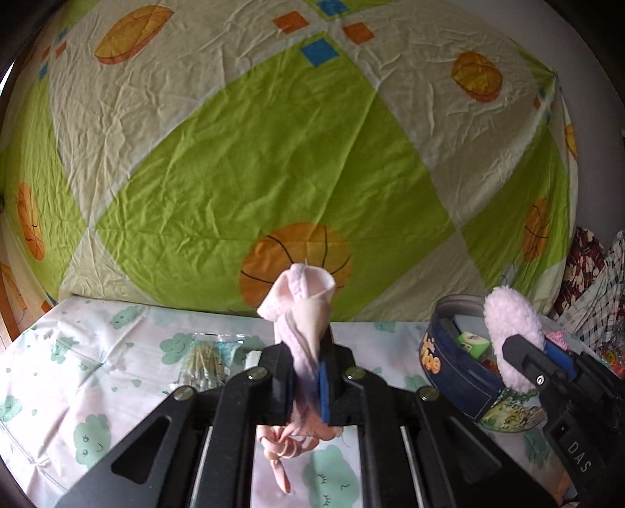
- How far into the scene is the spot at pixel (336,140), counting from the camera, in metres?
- 0.251 metres
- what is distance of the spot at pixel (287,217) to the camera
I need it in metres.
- 0.277 metres
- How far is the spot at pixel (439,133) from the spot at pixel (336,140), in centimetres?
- 15.6 centimetres
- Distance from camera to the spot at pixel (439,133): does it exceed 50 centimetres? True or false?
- false
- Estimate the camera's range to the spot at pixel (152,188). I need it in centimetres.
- 24.2 centimetres
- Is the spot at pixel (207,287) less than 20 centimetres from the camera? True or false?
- false
